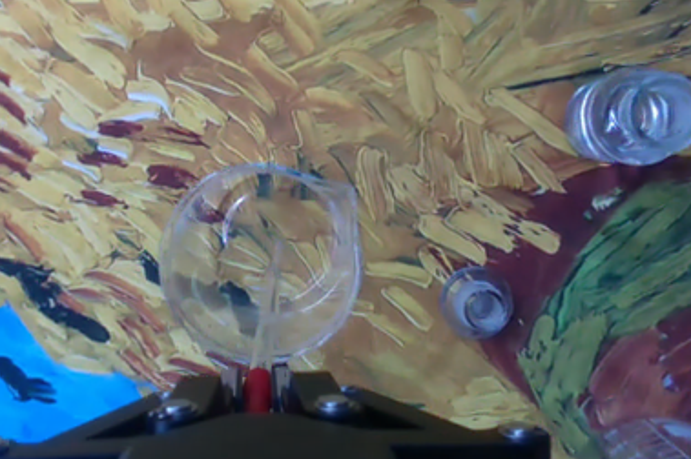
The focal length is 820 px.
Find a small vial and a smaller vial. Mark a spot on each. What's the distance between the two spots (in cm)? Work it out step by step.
Small vial: at (635, 121), depth ≈ 37.8 cm
Smaller vial: at (476, 294), depth ≈ 43.9 cm
Offset in the image plane ≈ 10.6 cm
Depth offset = 43.9 − 37.8 = 6.1 cm
Total distance = √(offset in the image plane² + depth offset²) = √(10.6² + 6.1²) = 12.2 cm
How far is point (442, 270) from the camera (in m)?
0.45
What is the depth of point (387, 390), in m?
0.45
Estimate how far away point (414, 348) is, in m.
0.45
